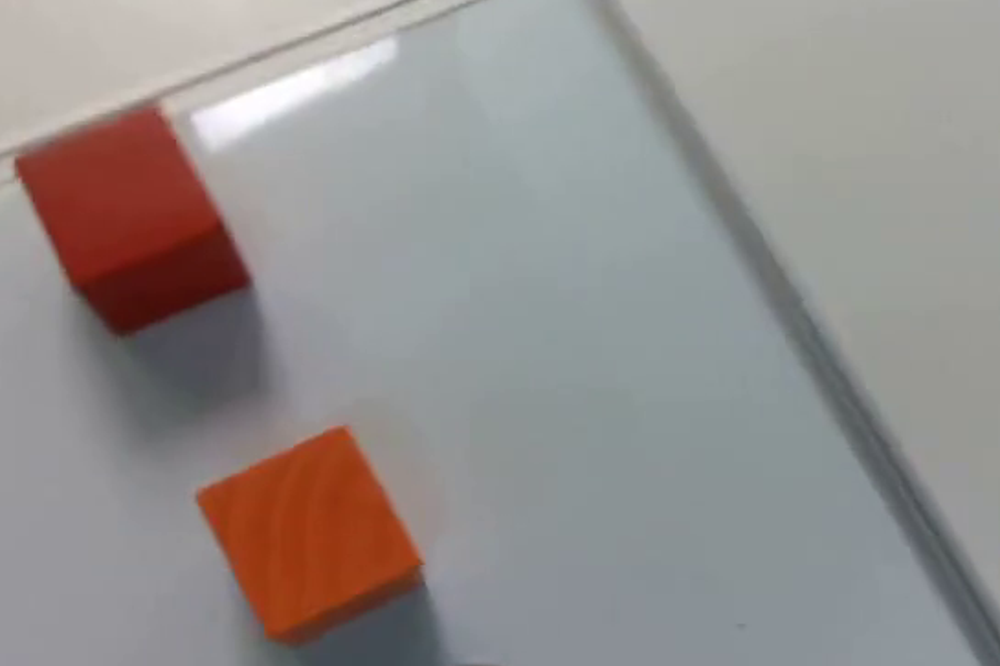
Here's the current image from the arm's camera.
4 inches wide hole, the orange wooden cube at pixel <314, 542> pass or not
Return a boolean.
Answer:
True
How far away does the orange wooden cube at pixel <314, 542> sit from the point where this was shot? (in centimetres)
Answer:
I'd estimate 31.8 centimetres.
